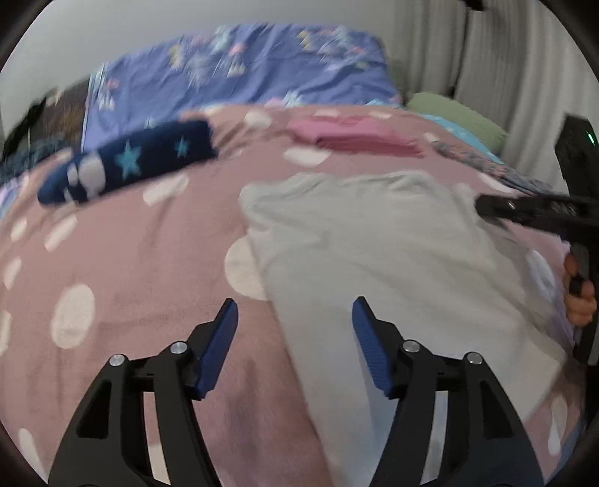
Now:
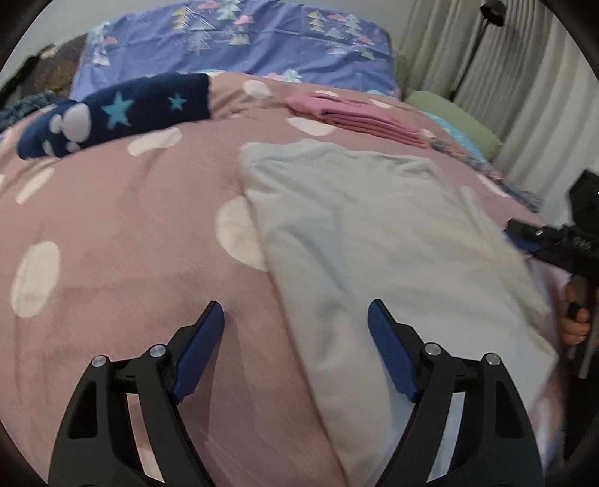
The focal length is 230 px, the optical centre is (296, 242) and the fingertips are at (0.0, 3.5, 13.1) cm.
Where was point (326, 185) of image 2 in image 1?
[318, 216]
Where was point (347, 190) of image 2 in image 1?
[339, 218]
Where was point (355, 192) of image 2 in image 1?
[346, 219]
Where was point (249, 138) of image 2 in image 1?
[250, 178]
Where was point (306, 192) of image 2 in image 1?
[297, 228]
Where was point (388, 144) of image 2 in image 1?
[382, 162]
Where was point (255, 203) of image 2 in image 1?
[254, 241]
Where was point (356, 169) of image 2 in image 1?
[346, 196]
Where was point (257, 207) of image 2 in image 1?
[256, 245]
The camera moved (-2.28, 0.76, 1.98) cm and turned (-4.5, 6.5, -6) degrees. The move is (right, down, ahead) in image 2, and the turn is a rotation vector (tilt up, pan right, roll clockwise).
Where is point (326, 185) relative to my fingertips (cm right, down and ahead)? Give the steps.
Match in image 1: (318, 216)
Lens distortion: small
With the camera's turn undone = (318, 216) rotated by (4.5, -6.5, 6) degrees = (296, 199)
Disparity in x = 296 − 326 = -30 px
Pixels from centre = 296 − 296 = 0 px
Depth = (focal length × move right − pixels from centre × move ahead) / disparity = (230 × (-2.28) − 0 × 1.98) / (-30) = (-524.4 − 0) / (-30) = -524.4 / (-30) = 17.5 cm
Right of the camera ≈ 2.3 cm
Down from the camera ≈ -4.5 cm
From the fingertips = (right, down, depth) − fingertips = (2.3, -4.5, 17.5) − (0.0, 3.5, 13.1) = (2.3, -8.0, 4.4) cm
Would closing now pinch that exact spot? no
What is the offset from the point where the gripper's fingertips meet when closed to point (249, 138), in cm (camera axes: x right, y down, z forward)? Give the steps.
Match in image 1: (250, 178)
Lens distortion: too large to triangulate
Estimated depth ≈ 21.8 cm
Right of the camera ≈ -4.8 cm
Down from the camera ≈ -10.8 cm
From the fingertips = (right, down, depth) − fingertips = (-4.8, -10.8, 21.8) − (0.0, 3.5, 13.1) = (-4.8, -14.3, 8.7) cm
Would closing now pinch that exact spot? no
